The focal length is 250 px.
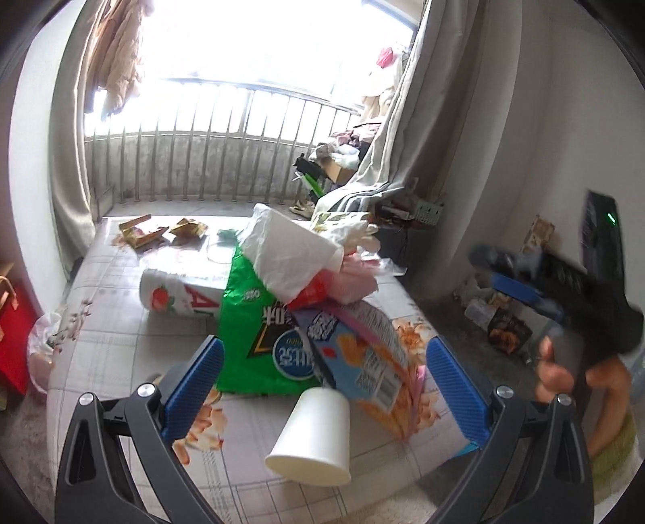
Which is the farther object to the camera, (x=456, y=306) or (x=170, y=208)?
(x=170, y=208)

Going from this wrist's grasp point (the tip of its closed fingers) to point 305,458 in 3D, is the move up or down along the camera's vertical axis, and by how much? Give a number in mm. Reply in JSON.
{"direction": "down", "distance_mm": 103}

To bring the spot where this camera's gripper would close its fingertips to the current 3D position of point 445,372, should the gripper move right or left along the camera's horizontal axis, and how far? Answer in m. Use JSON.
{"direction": "right", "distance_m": 0.051}

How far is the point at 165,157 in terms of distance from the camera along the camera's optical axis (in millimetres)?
1569

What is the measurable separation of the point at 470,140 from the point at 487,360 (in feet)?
4.072

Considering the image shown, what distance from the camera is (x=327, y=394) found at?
21.5 centimetres

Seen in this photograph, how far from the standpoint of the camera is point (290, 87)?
1735mm

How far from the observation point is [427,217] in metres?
1.255

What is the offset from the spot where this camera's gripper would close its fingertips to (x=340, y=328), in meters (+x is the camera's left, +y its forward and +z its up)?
(-0.020, 0.128, -0.025)

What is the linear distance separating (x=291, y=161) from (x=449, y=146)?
1348 millimetres

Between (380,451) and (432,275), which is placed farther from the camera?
(432,275)

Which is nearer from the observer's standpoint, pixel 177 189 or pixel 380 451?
pixel 380 451

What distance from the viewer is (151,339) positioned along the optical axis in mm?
254

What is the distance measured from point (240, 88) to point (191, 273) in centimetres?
190.3

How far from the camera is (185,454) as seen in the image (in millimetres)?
160

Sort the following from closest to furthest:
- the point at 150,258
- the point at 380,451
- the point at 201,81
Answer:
the point at 380,451
the point at 150,258
the point at 201,81

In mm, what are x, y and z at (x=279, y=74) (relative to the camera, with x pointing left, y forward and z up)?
(375, 1632, 1713)

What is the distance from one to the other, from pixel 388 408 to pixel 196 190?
2150 millimetres

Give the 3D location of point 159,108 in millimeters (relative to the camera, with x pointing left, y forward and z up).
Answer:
(1284, 1319, 1288)

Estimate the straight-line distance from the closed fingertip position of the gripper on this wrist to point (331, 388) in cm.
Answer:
12.4

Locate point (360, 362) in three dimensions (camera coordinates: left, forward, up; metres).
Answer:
(-0.040, 0.248, -0.095)

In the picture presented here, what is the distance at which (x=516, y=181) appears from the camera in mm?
1186

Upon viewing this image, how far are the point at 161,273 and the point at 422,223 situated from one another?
127.1 cm

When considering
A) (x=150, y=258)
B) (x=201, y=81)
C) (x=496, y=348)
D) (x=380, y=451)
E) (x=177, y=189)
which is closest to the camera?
(x=380, y=451)

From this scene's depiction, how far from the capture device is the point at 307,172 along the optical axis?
1.623m

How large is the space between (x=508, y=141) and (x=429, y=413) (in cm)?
146.1

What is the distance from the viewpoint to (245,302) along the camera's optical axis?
0.918ft
